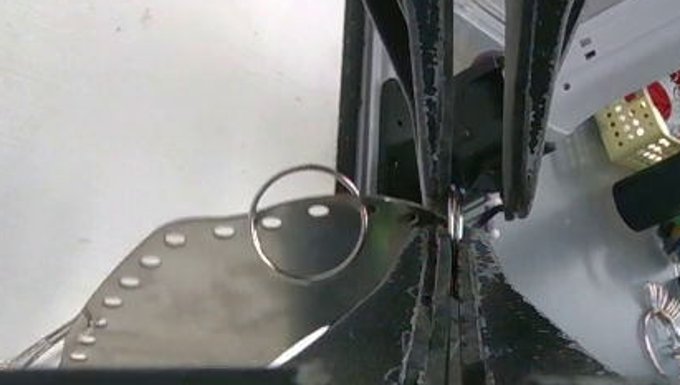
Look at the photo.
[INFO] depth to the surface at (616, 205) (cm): 83.6
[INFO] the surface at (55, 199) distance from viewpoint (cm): 43.6
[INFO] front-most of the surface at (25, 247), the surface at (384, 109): surface at (25, 247)
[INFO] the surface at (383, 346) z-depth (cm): 8.5
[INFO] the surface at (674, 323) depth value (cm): 81.2
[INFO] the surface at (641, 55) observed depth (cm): 46.4
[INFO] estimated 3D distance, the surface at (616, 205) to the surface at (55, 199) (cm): 63.5
